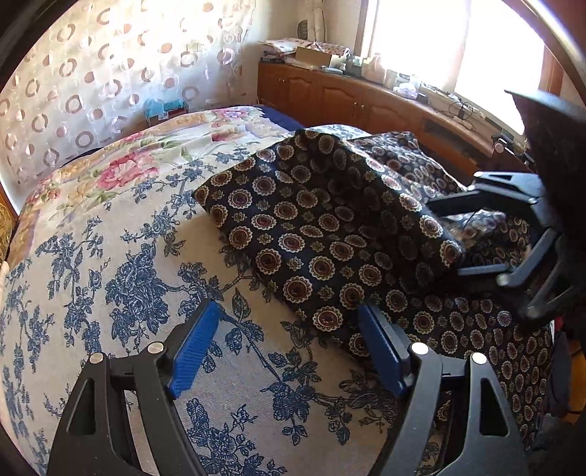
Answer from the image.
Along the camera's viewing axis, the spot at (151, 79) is 109.7 cm out.
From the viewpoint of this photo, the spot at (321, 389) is 9.9 cm away.
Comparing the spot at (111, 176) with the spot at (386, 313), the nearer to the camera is the spot at (386, 313).
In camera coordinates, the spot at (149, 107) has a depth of 120.5 cm.
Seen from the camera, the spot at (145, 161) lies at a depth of 66.6 cm.
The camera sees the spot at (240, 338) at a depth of 11.3 cm.
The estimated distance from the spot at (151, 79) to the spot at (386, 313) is 191.9 cm.
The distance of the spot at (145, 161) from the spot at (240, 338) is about 82.3 cm.
